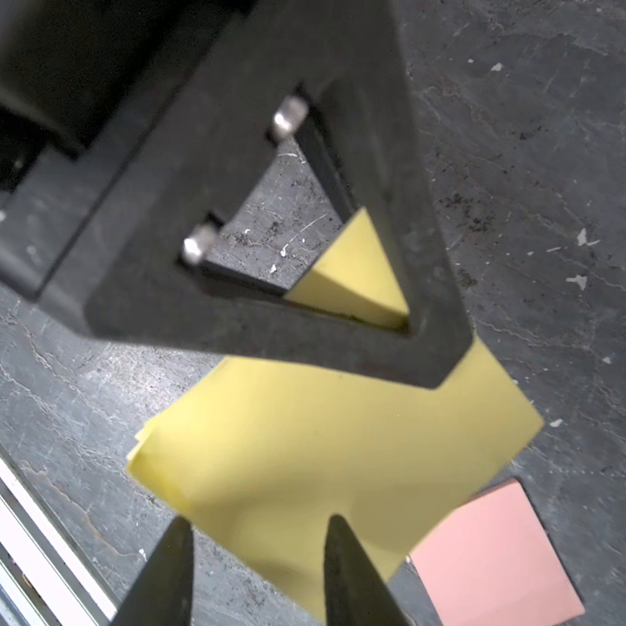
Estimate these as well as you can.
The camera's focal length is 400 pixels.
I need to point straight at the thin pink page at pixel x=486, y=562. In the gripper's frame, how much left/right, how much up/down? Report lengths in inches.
Move the gripper 5.3 in to the right and 6.0 in down.
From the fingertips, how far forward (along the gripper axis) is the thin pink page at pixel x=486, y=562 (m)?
0.091 m.
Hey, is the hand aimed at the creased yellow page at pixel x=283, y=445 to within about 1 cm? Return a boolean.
false
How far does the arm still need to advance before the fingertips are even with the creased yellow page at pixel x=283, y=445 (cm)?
Approx. 0.6 cm.
